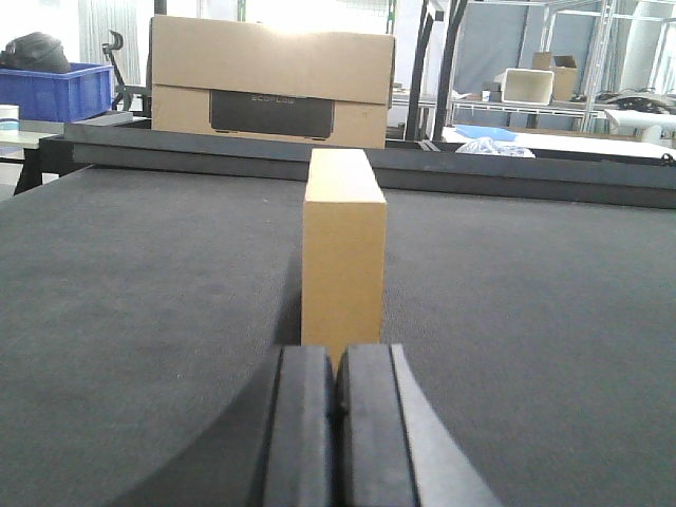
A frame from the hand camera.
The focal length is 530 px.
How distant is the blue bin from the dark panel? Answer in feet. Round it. 3 ft.
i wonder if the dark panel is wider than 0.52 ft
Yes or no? No.
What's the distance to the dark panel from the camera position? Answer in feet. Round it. 3 ft.
